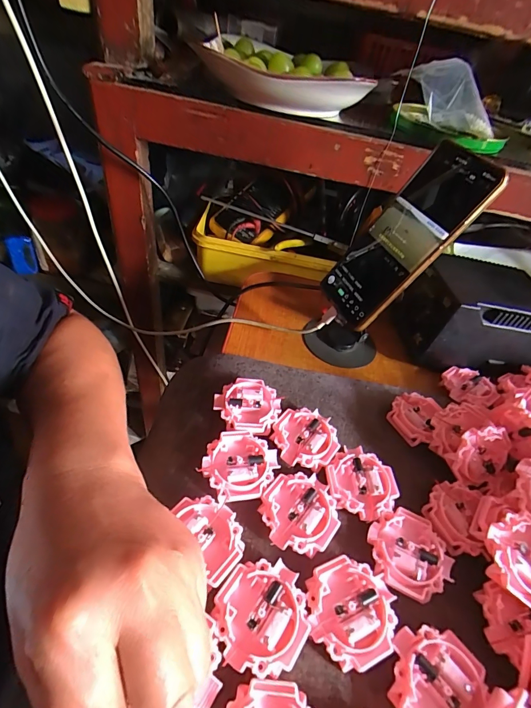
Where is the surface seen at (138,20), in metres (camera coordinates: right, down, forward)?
(-0.123, -0.323, 0.347)

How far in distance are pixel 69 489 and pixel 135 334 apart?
45.2 cm

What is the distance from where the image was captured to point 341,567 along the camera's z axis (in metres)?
0.230

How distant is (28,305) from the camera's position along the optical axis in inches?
10.94

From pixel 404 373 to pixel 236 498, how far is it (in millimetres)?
238

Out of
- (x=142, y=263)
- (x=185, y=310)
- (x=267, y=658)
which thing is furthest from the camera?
(x=185, y=310)

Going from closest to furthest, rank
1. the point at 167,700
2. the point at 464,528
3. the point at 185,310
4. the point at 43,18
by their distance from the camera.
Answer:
the point at 167,700 → the point at 464,528 → the point at 43,18 → the point at 185,310

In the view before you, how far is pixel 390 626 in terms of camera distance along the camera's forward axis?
210 mm

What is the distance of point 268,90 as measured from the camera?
0.341m

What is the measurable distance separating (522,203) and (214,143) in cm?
35.2

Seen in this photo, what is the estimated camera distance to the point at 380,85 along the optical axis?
58.3 centimetres

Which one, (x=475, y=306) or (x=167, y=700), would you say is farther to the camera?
(x=475, y=306)

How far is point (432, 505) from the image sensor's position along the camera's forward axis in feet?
0.884

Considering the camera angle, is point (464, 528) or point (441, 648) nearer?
point (441, 648)

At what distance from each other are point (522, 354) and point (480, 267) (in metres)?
0.113

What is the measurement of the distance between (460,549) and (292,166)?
39.5cm

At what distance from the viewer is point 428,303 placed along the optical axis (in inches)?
15.23

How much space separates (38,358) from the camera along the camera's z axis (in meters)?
0.275

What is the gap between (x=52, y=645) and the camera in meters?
0.123

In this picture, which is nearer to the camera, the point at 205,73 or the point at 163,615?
the point at 163,615

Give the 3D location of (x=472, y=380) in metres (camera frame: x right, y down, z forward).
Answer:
(0.217, 0.027, 0.378)

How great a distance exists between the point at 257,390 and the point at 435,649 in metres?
0.202

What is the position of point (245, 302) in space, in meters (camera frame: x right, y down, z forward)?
(-0.024, -0.062, 0.436)
